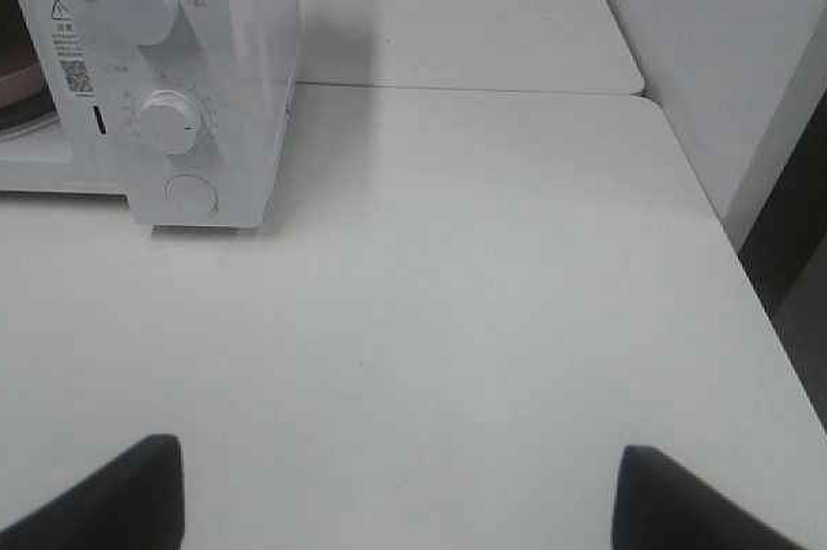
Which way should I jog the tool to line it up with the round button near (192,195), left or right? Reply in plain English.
Horizontally, the round button near (192,195) is offset from the gripper to the left.
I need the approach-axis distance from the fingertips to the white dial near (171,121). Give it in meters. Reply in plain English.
In the gripper's forward direction, the gap from the tips to the white dial near (171,121) measures 0.350 meters.
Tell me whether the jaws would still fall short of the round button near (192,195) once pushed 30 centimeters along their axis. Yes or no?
yes
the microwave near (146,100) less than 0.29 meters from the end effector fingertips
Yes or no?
no
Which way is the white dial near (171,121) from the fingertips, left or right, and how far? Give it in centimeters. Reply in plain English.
I need to move sideways to line up with the white dial near (171,121), and the move is 14.0 centimeters left.
